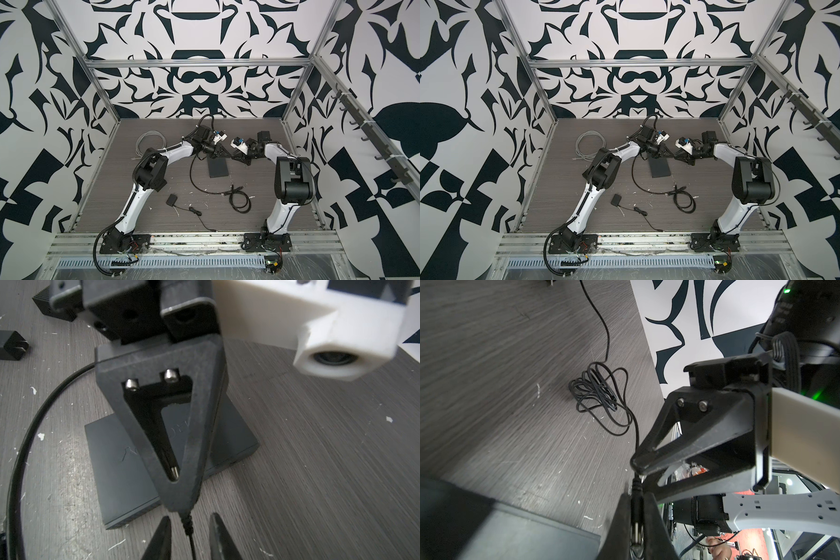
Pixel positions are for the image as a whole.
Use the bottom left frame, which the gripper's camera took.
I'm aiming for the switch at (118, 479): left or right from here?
Left
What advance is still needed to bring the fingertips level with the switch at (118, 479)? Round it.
7 centimeters
